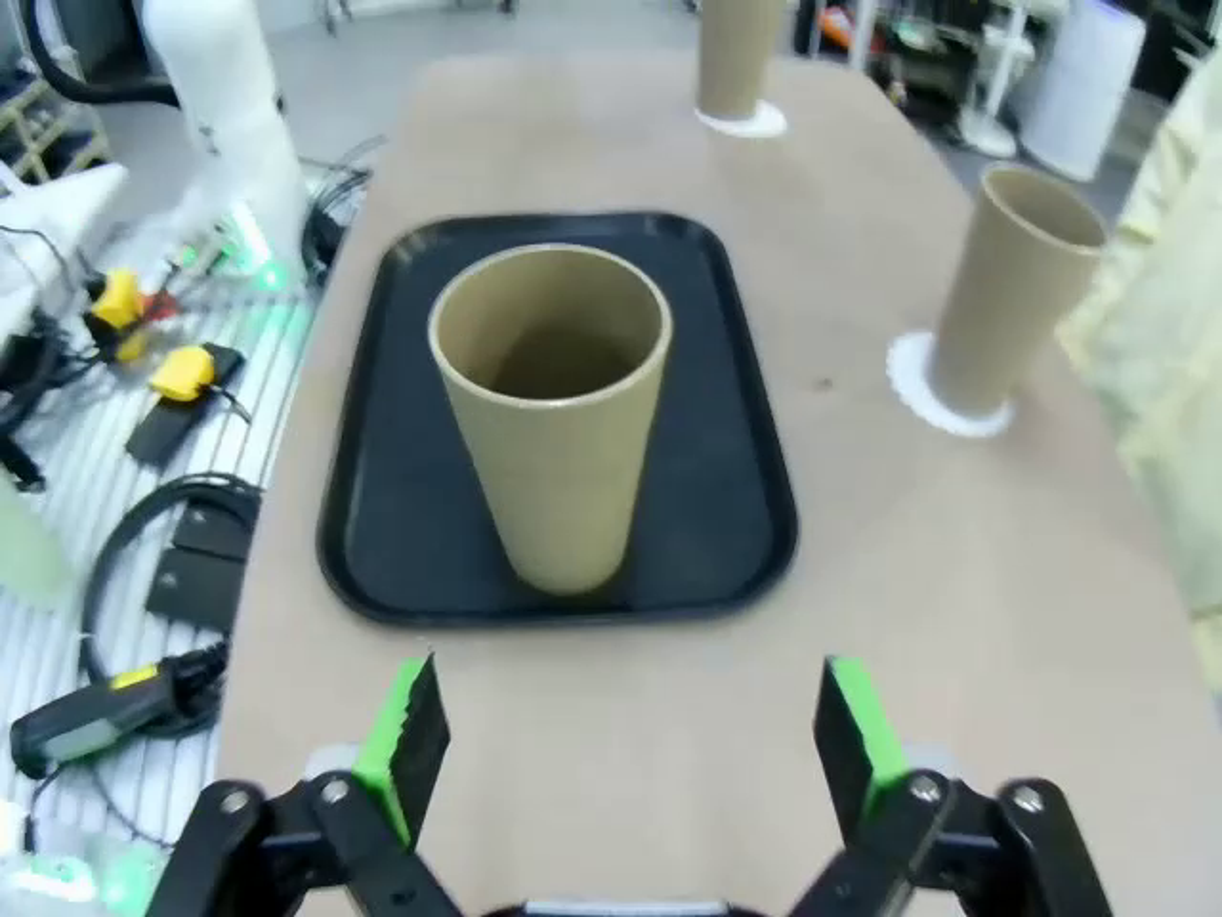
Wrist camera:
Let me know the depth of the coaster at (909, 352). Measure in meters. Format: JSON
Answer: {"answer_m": 0.468}
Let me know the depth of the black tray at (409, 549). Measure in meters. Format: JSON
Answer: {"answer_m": 0.368}
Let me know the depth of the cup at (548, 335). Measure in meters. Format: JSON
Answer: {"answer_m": 0.297}
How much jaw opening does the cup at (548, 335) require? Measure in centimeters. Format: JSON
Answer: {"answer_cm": 7.7}
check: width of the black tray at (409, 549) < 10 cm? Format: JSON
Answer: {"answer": false}
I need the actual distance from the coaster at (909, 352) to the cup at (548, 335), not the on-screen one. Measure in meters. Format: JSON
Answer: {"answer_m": 0.298}
